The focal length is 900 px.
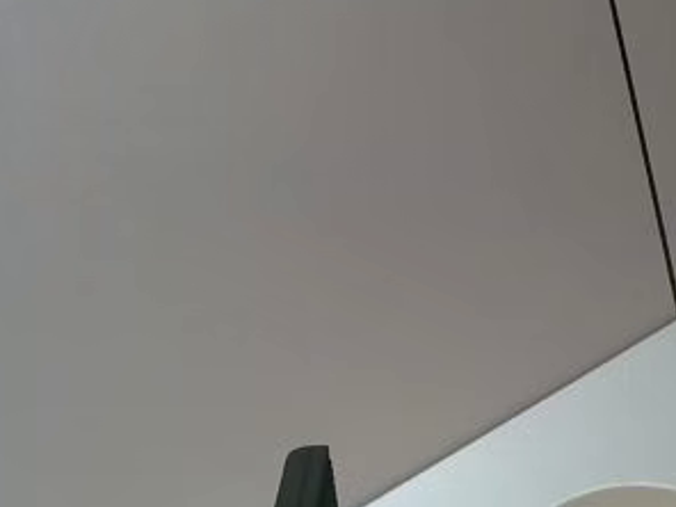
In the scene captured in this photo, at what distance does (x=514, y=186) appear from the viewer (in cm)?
54.2

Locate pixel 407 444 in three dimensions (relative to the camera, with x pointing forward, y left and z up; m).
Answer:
(0.560, -0.044, -0.115)

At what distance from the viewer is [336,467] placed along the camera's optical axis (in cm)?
54.5

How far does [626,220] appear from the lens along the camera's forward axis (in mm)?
581

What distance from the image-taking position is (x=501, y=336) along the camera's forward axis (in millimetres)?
566

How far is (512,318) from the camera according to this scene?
56.7 centimetres

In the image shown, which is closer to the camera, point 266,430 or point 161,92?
point 161,92

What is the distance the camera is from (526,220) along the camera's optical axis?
0.552m

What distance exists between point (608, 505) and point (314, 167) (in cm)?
23.9

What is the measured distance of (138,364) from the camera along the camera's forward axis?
1.596 feet

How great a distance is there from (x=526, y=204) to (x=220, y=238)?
189 mm

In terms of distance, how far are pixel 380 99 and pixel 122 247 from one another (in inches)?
6.10

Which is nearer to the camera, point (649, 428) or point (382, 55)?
point (382, 55)

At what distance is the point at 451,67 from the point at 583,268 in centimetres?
16.7

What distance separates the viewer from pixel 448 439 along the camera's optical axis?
57.0cm

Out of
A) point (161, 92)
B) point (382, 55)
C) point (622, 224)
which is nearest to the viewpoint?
point (161, 92)

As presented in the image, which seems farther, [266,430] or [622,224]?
[622,224]

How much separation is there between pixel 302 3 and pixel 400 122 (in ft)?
0.283

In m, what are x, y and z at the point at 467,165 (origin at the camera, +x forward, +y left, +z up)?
(0.527, -0.076, 0.052)

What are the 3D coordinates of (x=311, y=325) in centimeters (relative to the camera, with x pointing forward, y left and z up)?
(51.7, 1.3, -3.9)

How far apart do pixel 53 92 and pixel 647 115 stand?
35.7cm

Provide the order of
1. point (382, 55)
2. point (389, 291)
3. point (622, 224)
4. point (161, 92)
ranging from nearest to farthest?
point (161, 92), point (382, 55), point (389, 291), point (622, 224)

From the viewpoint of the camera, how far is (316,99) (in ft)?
1.588
